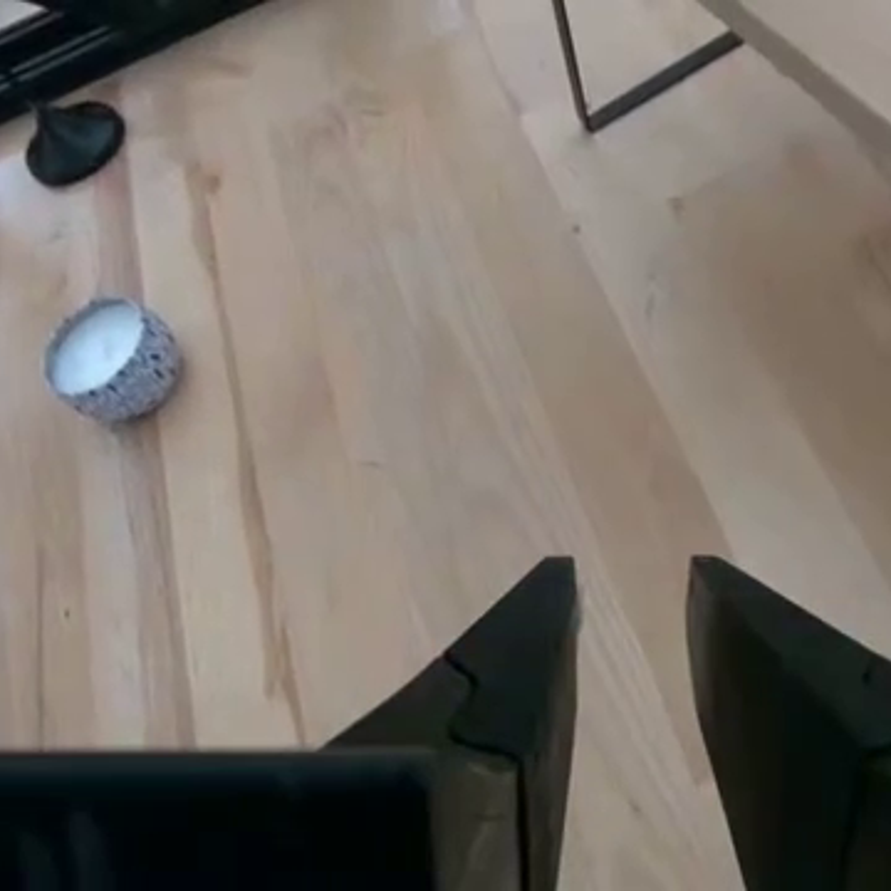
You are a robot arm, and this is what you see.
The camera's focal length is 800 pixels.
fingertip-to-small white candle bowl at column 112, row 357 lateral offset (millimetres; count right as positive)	-225
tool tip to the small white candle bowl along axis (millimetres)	287
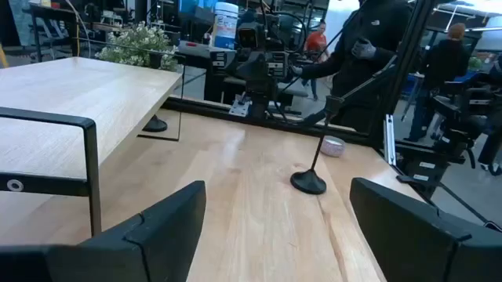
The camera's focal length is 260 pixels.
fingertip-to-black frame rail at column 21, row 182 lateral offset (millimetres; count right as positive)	-134
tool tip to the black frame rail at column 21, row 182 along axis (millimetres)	22
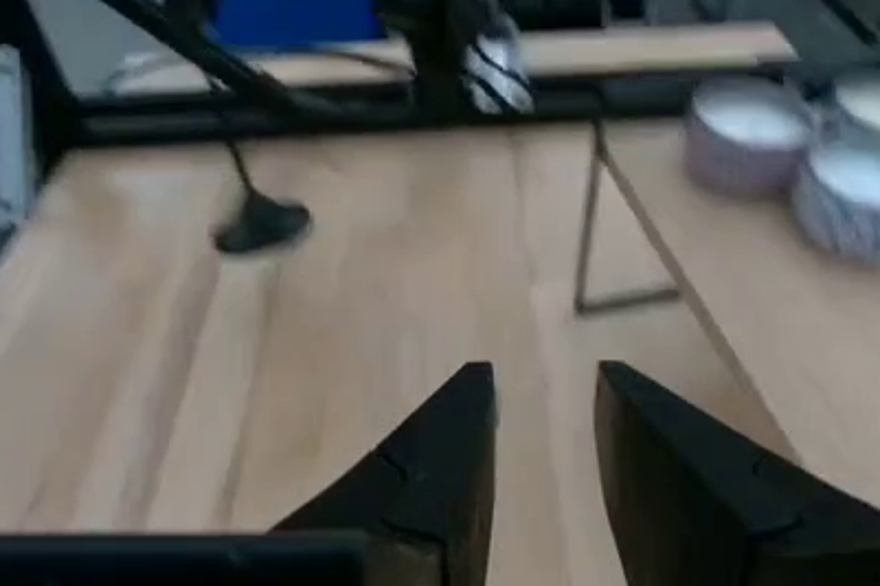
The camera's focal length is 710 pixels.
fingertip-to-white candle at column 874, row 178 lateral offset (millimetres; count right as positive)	+169
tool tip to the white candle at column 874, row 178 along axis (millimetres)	212
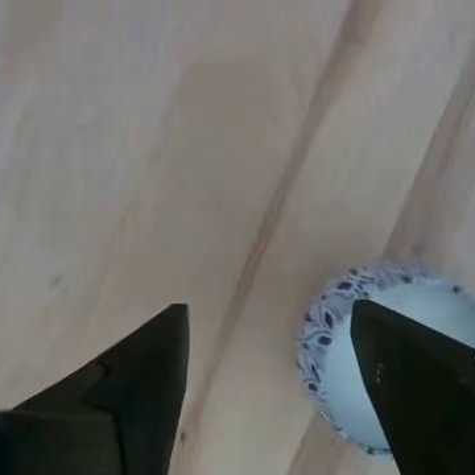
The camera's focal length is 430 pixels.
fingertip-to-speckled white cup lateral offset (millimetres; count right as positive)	+44
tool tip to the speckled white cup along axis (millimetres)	18
